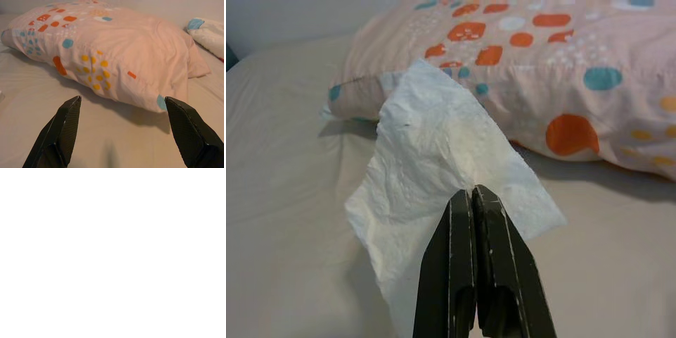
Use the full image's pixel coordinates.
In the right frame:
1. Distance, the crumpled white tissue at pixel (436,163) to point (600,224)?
246 millimetres
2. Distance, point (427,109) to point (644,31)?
252 millimetres
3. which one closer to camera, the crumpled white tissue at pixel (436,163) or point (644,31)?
The crumpled white tissue at pixel (436,163)
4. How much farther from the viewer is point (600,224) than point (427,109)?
155 millimetres
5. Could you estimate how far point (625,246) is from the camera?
287 millimetres
